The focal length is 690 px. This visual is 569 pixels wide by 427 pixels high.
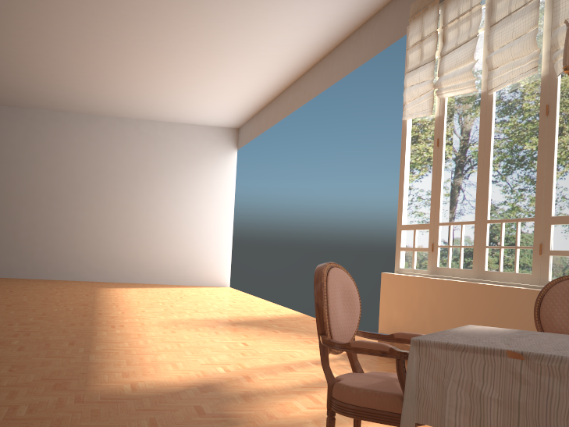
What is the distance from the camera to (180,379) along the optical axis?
4.95 m

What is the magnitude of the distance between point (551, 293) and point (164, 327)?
5.42 metres

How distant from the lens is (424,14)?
706cm

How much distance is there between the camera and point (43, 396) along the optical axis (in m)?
4.16

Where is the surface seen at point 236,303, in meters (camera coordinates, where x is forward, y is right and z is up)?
(12.30, -0.85, -1.60)

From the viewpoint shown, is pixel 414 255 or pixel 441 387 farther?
pixel 414 255

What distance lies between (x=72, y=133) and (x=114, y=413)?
13.6 metres

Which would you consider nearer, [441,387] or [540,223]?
[441,387]

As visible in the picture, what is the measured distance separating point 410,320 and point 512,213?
5.50 ft

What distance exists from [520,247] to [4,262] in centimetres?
1359

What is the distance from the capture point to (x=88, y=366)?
5267 mm

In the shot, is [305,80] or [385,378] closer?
[385,378]

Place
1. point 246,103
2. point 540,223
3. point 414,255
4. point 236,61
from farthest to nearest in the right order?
point 246,103 > point 236,61 > point 414,255 > point 540,223

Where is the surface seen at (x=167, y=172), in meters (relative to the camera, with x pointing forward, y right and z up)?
(17.01, -2.88, 1.02)

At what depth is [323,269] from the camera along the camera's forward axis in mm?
3046

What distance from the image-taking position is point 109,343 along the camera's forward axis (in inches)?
256

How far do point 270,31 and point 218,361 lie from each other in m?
5.40

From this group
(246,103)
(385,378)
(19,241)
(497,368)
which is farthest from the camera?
(19,241)

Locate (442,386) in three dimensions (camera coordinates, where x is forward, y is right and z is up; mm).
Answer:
(2438, 559, -609)

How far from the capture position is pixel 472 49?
6.01 m

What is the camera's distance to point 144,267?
55.0 ft

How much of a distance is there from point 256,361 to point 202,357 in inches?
18.6

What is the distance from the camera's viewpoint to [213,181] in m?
17.3
